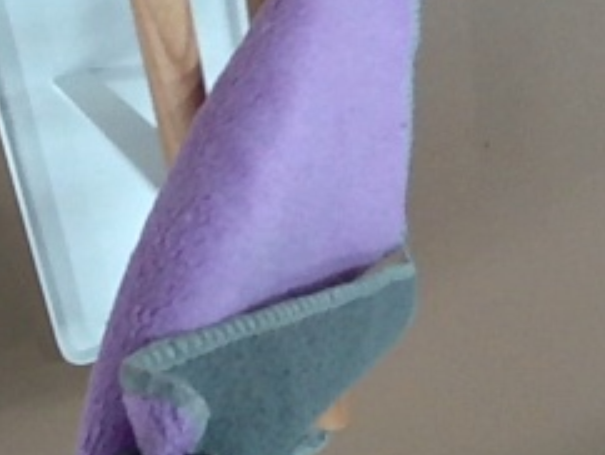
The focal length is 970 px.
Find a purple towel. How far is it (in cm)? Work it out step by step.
Pixel: (278, 203)
Edge pixels: (162, 192), (353, 273)
Size in pixels = sqrt((353 - 162)^2 + (273 - 192)^2) = 207 px
Physical size ≈ 4.1 cm
Depth = focal length * physical size / size in pixels = 970 * 4.1 / 207 = 19.2 cm
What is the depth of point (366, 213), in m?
0.200
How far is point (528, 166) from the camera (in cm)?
47.1
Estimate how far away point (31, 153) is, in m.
0.371
